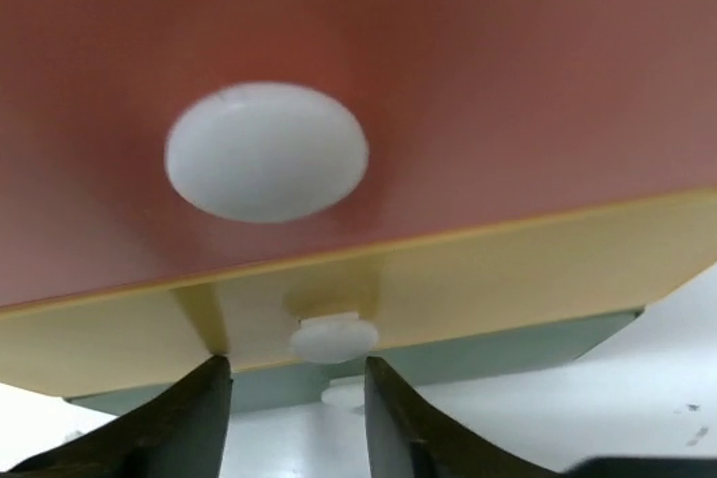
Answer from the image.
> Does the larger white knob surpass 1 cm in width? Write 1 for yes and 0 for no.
1
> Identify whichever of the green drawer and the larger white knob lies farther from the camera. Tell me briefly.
Farther: the green drawer
